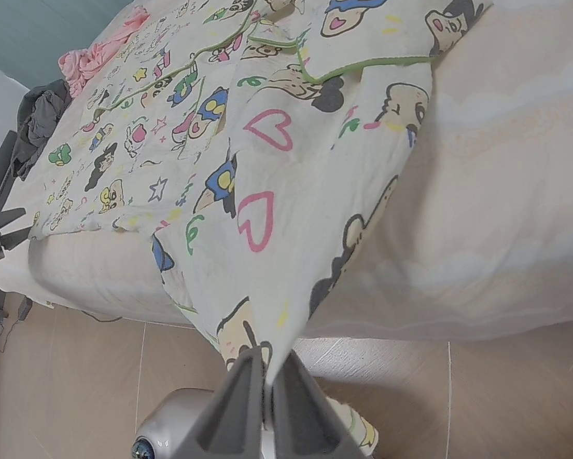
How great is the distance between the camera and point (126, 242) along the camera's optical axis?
206 millimetres

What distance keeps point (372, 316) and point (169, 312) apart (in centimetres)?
19.0

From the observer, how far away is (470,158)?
0.11 m

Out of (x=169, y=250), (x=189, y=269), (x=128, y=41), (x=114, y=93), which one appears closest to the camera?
(x=189, y=269)

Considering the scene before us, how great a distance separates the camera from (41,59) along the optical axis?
139.0cm

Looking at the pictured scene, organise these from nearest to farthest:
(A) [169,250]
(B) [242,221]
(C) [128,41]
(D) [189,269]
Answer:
(B) [242,221] < (D) [189,269] < (A) [169,250] < (C) [128,41]

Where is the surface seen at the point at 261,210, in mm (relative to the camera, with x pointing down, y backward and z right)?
(-7, -99, -9)

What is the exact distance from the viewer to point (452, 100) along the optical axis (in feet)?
0.38

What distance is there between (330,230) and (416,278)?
2.63 inches

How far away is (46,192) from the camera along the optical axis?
406mm

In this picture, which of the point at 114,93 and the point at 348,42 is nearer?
the point at 348,42

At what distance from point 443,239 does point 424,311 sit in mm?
48

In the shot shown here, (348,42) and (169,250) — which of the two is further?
(169,250)

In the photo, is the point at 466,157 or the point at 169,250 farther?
the point at 169,250

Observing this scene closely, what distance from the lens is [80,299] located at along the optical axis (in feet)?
1.05

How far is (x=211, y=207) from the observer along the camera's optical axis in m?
0.14

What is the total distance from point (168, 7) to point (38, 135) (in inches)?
21.71

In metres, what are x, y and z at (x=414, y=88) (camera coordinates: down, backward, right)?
(-0.060, -0.104, 0.057)

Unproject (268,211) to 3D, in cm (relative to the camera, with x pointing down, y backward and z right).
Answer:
(-0.7, -9.9, -0.7)

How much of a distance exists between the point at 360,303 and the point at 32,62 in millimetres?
2837

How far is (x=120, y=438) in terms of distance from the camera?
65.9 centimetres

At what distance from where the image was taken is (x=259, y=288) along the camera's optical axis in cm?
9.2

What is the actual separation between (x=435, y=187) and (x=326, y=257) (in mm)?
71
